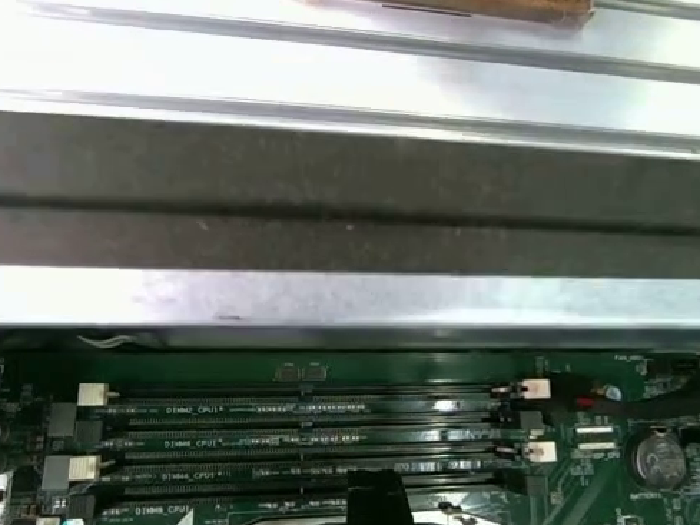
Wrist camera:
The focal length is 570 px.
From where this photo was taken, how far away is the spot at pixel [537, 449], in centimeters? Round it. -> ~19 cm
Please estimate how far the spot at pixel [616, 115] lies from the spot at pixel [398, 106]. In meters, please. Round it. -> ~0.11 m
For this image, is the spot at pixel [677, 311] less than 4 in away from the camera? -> Yes
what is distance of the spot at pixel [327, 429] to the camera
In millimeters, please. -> ~193 mm
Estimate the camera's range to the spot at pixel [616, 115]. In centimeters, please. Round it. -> ~27 cm
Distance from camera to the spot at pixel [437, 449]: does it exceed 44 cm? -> No
